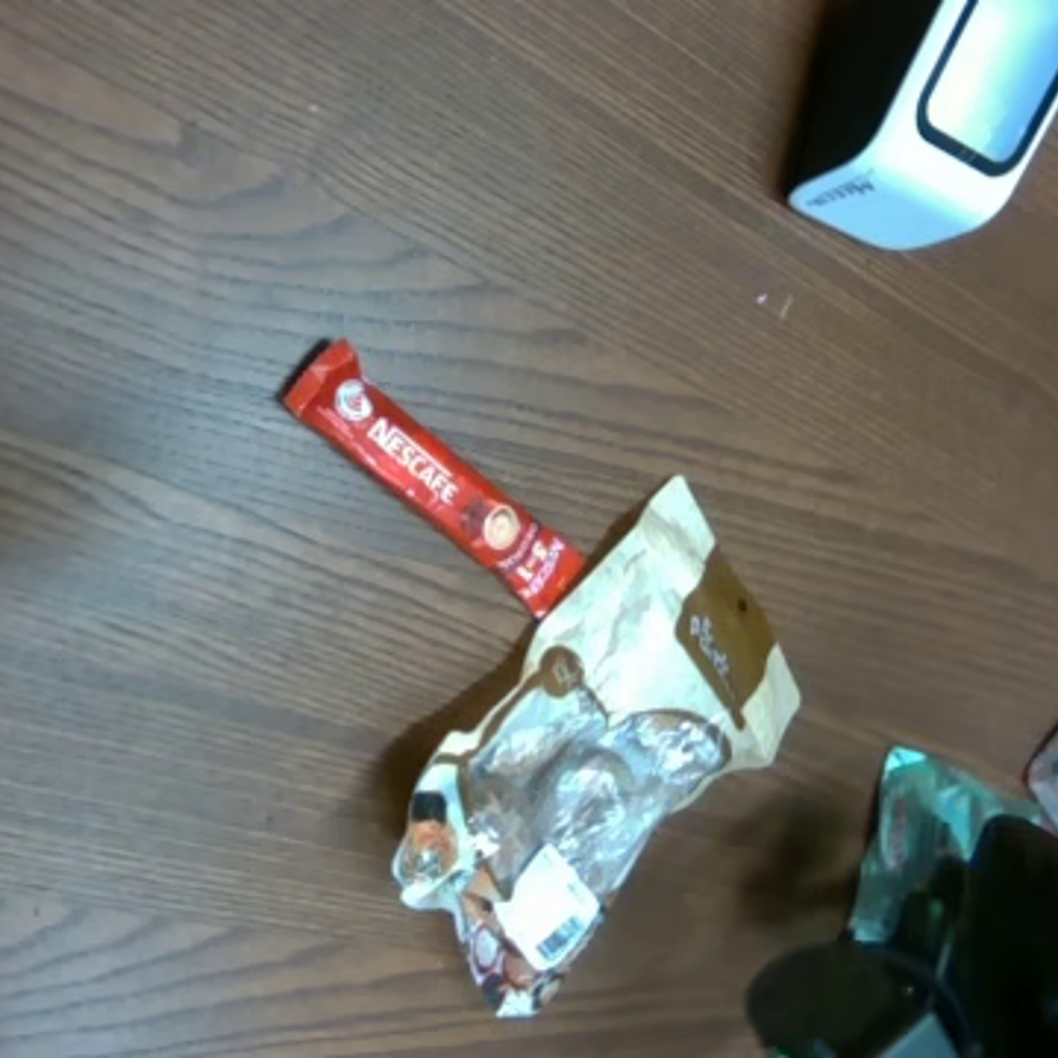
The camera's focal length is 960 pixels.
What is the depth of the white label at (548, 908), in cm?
41.5
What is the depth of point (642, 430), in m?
0.44
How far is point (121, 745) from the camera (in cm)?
35.6
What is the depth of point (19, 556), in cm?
33.2
